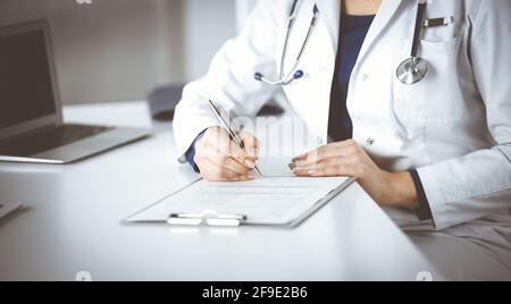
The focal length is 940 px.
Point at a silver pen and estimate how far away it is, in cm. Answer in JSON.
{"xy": [227, 127], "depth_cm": 140.3}
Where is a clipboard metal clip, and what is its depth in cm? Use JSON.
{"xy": [207, 219], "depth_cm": 115.8}
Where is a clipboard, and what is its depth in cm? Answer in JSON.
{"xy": [242, 207], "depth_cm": 119.6}
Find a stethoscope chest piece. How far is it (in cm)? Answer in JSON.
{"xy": [412, 70], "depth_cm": 137.9}
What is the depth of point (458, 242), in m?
1.369
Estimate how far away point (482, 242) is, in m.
1.381
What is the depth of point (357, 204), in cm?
121.6
